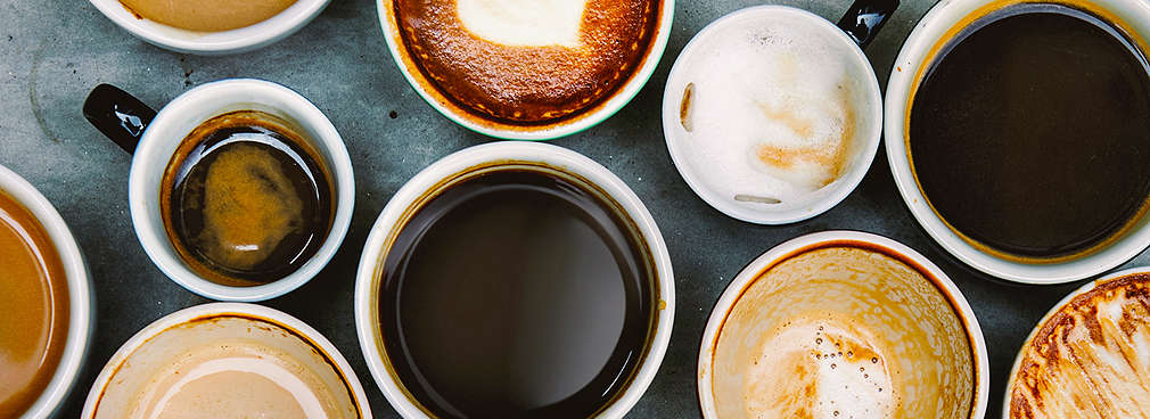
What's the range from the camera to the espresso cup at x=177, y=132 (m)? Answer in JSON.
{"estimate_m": 0.320}
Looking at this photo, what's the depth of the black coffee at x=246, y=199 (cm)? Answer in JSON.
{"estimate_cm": 33.2}
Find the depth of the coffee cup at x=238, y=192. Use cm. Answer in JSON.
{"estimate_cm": 33.3}
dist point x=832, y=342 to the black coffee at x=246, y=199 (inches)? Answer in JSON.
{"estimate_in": 7.2}
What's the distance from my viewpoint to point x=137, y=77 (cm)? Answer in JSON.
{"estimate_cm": 34.3}
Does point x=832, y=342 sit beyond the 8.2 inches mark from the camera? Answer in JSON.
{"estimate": true}
